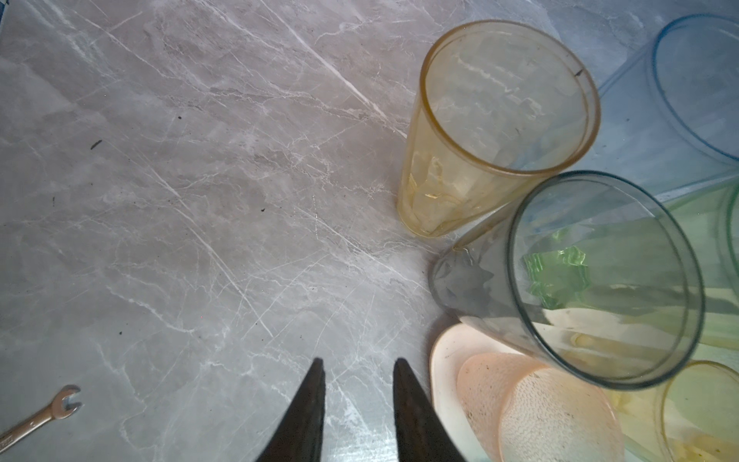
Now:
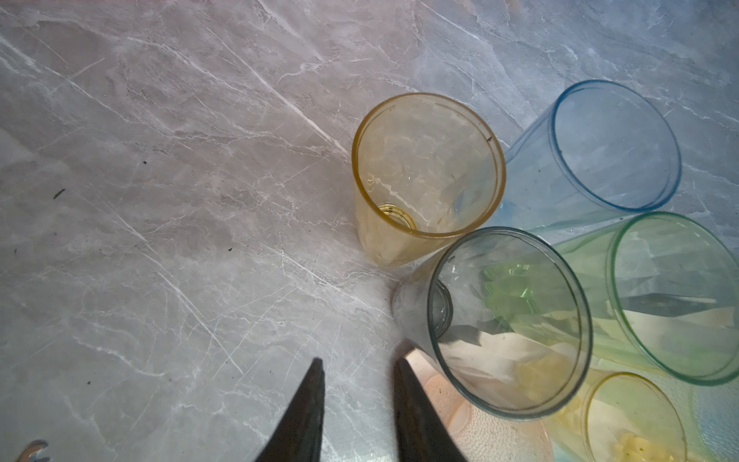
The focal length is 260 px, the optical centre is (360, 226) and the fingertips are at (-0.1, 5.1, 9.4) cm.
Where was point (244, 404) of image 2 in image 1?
[273, 368]
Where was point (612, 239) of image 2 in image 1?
[724, 196]
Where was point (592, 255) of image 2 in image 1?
[694, 215]
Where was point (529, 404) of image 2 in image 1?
[621, 374]
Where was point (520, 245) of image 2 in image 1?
[610, 195]
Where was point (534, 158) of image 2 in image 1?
[622, 105]
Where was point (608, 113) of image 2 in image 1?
[723, 50]
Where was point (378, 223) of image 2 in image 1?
[445, 162]
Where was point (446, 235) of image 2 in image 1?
[531, 173]
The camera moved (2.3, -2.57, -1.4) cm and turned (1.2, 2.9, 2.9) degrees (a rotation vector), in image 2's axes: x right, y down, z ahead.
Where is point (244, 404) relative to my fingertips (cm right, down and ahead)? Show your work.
Same point in image 1: (273, 368)
Lens distortion: small, but non-square pixels can throw off triangulation
Depth: about 22.7 cm
Right of the camera: about -10.1 cm
Down from the camera: about 14.6 cm
Offset = (right, down, depth) - fingertips = (-10.1, 14.6, 22.7) - (-0.1, 5.1, 9.4) = (-10.0, 9.5, 13.3) cm
Between the fingers? no
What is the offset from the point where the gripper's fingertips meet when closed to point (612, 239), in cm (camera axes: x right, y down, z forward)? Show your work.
Same point in image 1: (724, 196)
Lens distortion: small
Corrected for the turn = (724, 196) rotated by (-1.2, -2.9, -2.9) degrees = (685, 186)
Parallax in x = 685 - 612 = 73 px
Pixels from centre = 685 - 360 = 325 px
Depth = (focal length * move right - pixels from centre * move ahead) / parallax = (260 * 2.3 - 325 * (-1.4)) / 73 = (598 - (-455)) / 73 = 1053 / 73 = 14.4 cm
Right of the camera = (x - centre x) * depth / focal length = (612 - 360) * 14.4 / 260 = 14.0 cm
Down from the camera = (y - centre y) * depth / focal length = (239 - 226) * 14.4 / 260 = 0.7 cm
Offset = (right, down, depth) - fingertips = (14.0, 0.7, 14.4) - (-0.1, 5.1, 9.4) = (14.1, -4.4, 5.0) cm
Between the fingers? no
